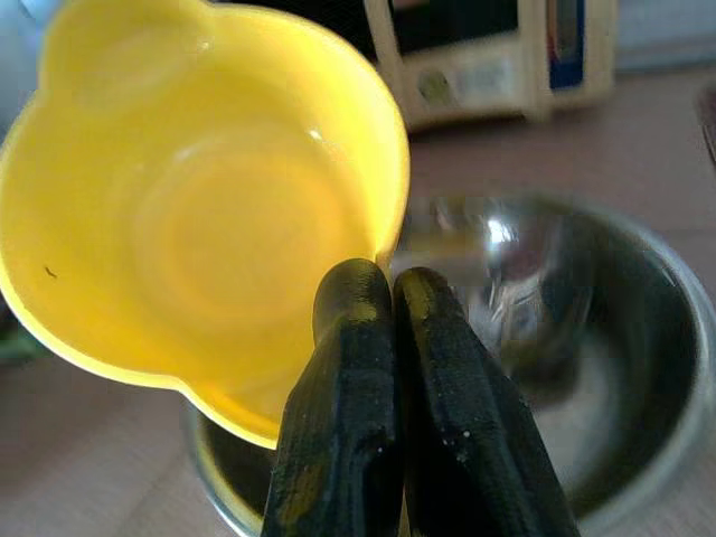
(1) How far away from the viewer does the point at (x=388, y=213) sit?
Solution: That's 115 mm.
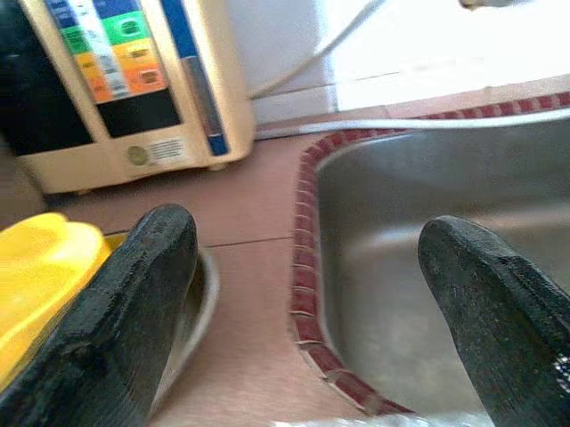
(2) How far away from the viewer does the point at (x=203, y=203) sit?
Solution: That's 333 mm.
